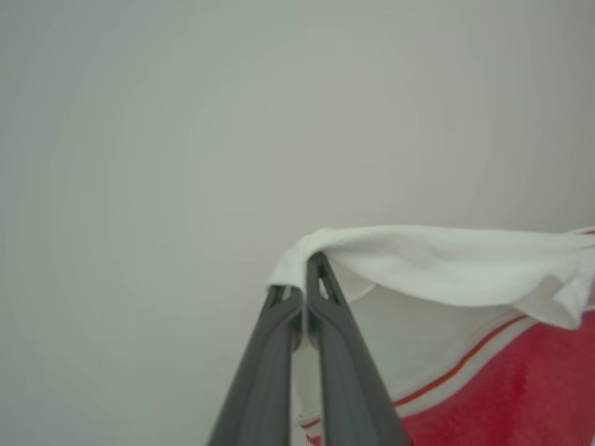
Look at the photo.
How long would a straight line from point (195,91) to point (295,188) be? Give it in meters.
They're about 0.107 meters apart.
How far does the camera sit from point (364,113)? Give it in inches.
The camera is 9.9 inches from point (364,113).
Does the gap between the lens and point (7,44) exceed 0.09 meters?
yes
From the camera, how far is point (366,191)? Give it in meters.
0.268 meters.
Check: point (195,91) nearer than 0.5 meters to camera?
yes
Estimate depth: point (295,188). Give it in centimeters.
Close to 25.8 centimeters.
